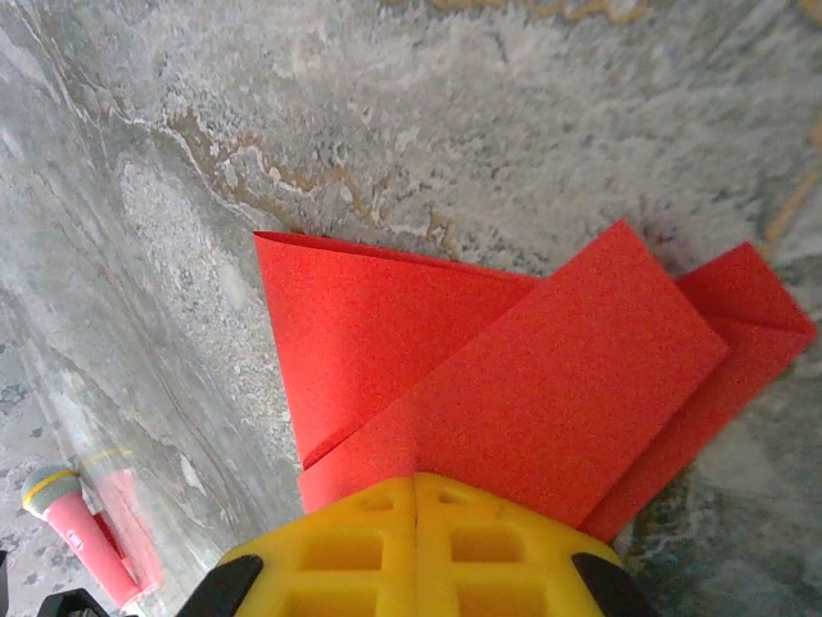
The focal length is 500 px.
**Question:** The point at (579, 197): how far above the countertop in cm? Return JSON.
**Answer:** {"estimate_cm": 0.0}

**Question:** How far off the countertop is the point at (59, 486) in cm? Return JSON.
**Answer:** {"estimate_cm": 2.1}

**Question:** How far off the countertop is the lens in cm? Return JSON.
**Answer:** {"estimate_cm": 5.2}

